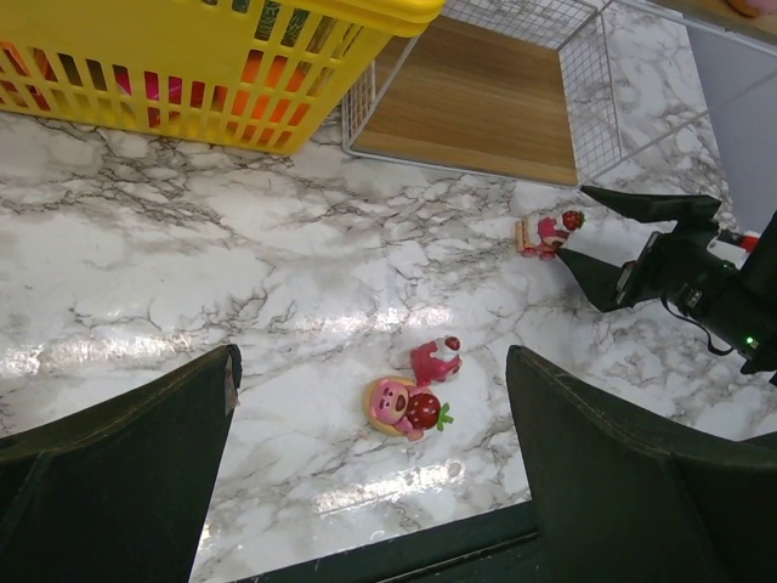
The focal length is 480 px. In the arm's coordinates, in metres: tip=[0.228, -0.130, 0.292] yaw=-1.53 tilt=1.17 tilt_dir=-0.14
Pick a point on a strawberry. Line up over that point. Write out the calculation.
Strawberry: pixel (425, 413)
Going straight down, the gripper lands at: (254, 397)
Gap right in the image ~ 0.134 m
Gap up in the image ~ -0.012 m
Image right, in the arm's axes = (cos(yaw), sin(yaw)) = (cos(-1.53), sin(-1.53)) = (0.041, -0.999)
Image up, in the arm's axes = (-sin(yaw), cos(yaw)) = (0.999, 0.041)
Move = gap right * image right + gap up * image up = 0.134 * (0.041, -0.999) + (-0.012) * (0.999, 0.041) = (-0.006, -0.134) m
Goal = tip + move = (0.228, -0.130) + (-0.006, -0.134) = (0.222, -0.264) m
Distance to move = sqrt((-0.006)**2 + (-0.134)**2) = 0.134 m
Already lined up (within 0.02 m)? 0.134 >= 0.02, so no
